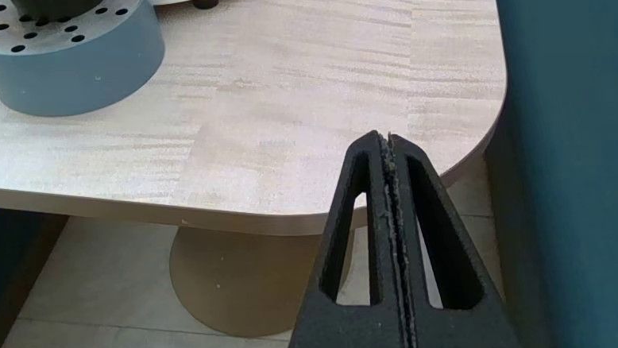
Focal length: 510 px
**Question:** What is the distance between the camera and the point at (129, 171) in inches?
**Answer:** 12.1

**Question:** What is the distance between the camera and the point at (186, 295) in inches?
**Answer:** 41.7

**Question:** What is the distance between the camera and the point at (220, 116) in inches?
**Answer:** 13.2

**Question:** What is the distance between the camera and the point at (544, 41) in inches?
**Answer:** 34.5

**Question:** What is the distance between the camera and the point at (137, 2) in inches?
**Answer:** 13.3

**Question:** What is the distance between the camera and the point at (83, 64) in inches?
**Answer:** 12.8

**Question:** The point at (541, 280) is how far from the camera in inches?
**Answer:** 25.9

